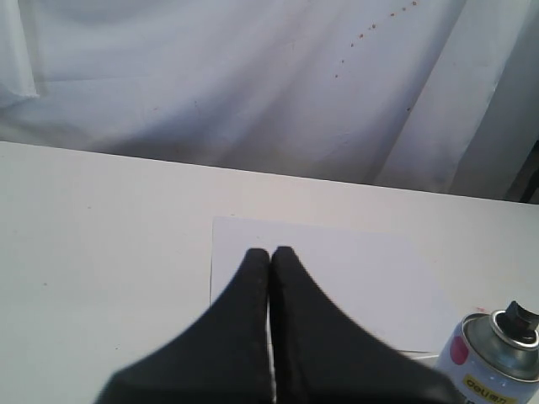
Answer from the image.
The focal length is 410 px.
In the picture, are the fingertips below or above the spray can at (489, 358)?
above

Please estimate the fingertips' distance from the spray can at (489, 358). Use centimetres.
24.7

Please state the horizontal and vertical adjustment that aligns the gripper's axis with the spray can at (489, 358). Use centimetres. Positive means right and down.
15.3, 14.5

